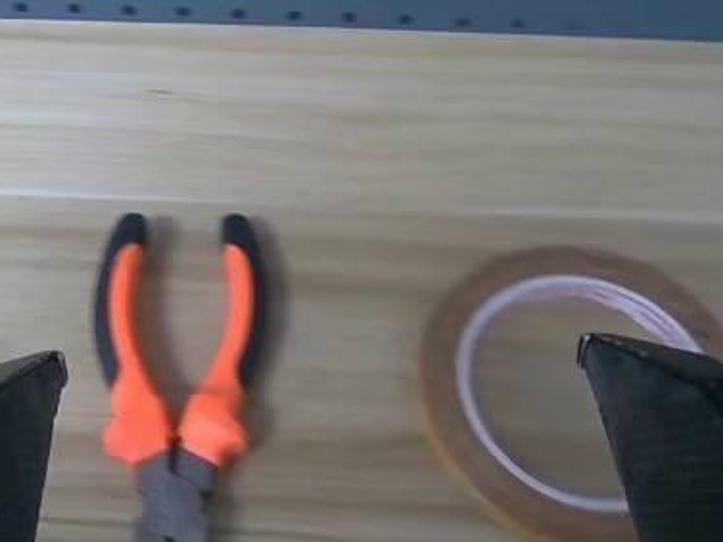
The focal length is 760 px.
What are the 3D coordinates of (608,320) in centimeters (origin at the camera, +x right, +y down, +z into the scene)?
(8.5, 1.8, 27.5)

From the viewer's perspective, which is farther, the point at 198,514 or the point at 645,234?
the point at 645,234

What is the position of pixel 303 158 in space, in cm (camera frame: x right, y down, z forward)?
(-2.3, -4.4, 29.7)

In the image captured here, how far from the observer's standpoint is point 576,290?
27.6 cm

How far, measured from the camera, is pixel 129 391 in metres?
0.222

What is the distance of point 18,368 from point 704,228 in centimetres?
27.5

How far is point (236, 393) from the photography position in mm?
228

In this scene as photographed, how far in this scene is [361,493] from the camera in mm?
229

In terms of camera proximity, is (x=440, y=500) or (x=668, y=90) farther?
(x=668, y=90)

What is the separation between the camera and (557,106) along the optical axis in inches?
12.93

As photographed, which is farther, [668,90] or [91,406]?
[668,90]

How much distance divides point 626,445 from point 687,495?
0.58 inches

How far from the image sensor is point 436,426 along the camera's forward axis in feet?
0.786

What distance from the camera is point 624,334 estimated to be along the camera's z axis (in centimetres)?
27.3

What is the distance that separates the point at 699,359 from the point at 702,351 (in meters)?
0.189

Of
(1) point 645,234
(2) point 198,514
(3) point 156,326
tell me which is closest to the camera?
(2) point 198,514

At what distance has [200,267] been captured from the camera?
10.40 inches

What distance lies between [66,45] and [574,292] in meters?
0.231

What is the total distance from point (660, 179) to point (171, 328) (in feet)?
0.652

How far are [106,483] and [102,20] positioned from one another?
0.209 meters

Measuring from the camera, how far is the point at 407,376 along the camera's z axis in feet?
0.828

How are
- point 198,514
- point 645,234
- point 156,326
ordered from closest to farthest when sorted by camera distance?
point 198,514 → point 156,326 → point 645,234

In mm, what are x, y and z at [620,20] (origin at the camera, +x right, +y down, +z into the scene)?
(110, -108, 346)
